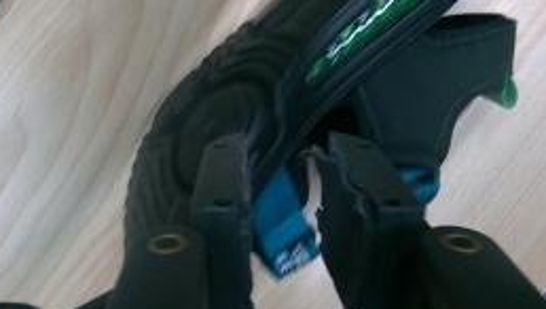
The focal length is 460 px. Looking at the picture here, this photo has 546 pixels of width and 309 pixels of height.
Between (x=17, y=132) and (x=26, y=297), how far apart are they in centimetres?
7.8

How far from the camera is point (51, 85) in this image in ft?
0.679

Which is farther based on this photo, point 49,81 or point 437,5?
point 49,81

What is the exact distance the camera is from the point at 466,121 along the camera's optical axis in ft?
0.737

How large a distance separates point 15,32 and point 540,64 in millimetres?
245

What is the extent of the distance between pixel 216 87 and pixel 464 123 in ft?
0.422

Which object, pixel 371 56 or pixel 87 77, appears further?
pixel 87 77

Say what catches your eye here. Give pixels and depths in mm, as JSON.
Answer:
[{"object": "treaded sole", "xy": [231, 111], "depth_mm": 145}]

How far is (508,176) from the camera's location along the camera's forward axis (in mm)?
227

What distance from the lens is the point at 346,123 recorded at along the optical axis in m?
0.168

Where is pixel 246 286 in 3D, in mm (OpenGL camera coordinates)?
(-5, -25, -86)

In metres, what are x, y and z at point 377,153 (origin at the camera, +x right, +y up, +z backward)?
(0.025, 0.000, -0.110)

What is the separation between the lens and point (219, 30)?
21.3 cm

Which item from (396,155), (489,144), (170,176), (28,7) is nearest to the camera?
(170,176)

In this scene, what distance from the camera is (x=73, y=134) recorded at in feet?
0.684

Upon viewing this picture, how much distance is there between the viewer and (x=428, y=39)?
0.566 ft

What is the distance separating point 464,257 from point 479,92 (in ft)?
0.396

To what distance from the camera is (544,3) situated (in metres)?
0.226
